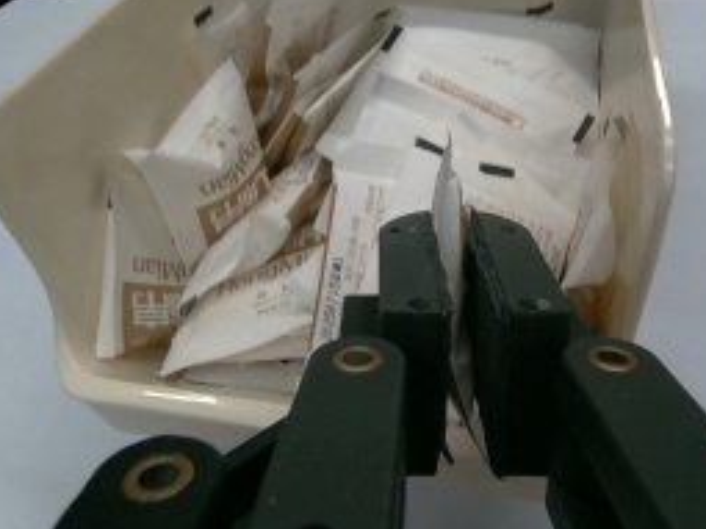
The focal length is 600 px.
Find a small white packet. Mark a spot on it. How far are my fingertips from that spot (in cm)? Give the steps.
Where the fingertips would meet: pixel (447, 261), depth ≈ 11.2 cm
Small white packet: pixel (256, 234), depth ≈ 16.5 cm
Ahead = object depth - fingertip depth = 16.5 - 11.2 = 5.3 cm
Right of the fingertips ≈ -4.8 cm
Down from the fingertips ≈ -0.4 cm
Total distance = sqrt(ahead^2 + right^2 + down^2) = sqrt(5.3^2 + (-4.8)^2 + (-0.4)^2) = 7.2 cm
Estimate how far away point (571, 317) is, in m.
0.080
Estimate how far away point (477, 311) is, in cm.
9.1
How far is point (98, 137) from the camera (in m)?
0.155
